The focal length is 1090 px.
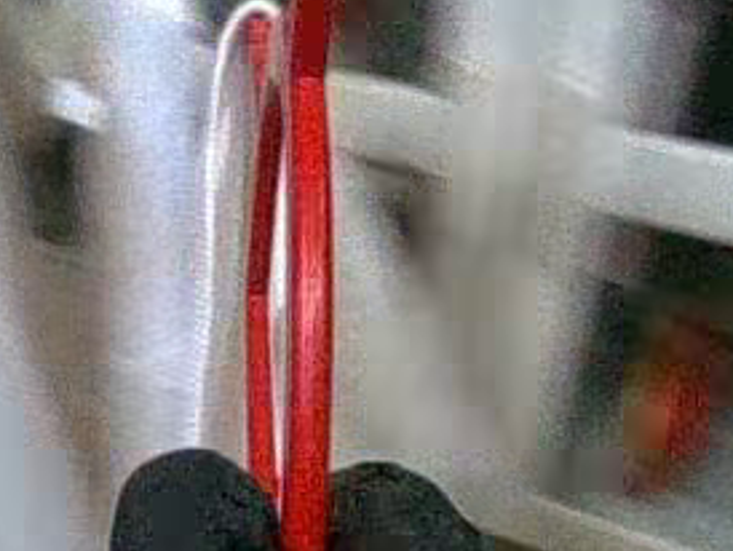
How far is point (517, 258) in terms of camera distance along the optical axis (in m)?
0.92

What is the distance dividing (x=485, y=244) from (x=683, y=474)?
30.4 cm

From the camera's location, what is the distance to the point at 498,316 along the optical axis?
960 millimetres

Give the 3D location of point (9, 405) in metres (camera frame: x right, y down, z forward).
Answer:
(-0.121, 0.044, 0.356)

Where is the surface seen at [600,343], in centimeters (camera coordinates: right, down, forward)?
(20.1, 6.2, 99.5)

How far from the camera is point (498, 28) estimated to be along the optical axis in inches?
32.37

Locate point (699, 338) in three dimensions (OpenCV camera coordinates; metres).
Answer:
(0.273, 0.055, 0.962)

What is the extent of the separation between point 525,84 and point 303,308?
77.0cm

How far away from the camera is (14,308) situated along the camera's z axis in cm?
34.8

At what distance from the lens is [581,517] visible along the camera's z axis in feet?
3.52

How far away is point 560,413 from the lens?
104.0 cm

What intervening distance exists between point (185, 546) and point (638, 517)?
105.9 centimetres

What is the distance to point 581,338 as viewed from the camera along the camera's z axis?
0.99m

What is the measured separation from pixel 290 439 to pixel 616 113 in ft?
2.55

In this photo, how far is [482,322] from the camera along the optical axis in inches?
38.18

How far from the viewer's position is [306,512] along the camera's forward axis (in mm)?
83
